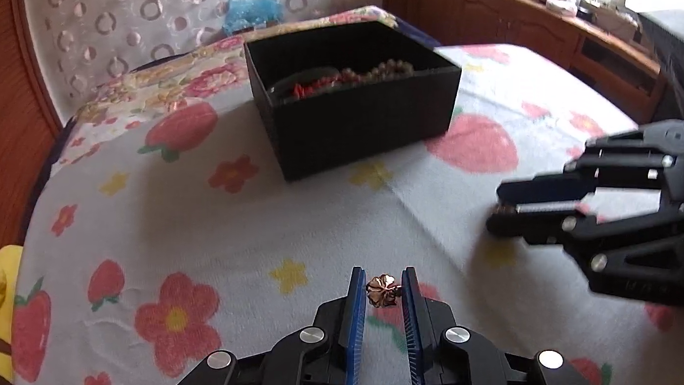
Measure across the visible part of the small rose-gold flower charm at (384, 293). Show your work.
Actual size ≈ 1.4 cm
Edge pixels: (378, 275), (389, 306)
Size in pixels = √((389 - 378)² + (306 - 275)²) = 33 px
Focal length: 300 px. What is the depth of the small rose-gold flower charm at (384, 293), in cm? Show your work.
Distance = focal length × actual size / size in pixels = 300 × 1.4 / 33 = 12.7 cm
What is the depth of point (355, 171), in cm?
19.3
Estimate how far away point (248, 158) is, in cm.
19.7
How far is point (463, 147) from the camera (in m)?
0.22
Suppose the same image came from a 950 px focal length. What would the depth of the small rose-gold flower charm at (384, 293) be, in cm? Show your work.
Distance = focal length × actual size / size in pixels = 950 × 1.4 / 33 = 40.3 cm
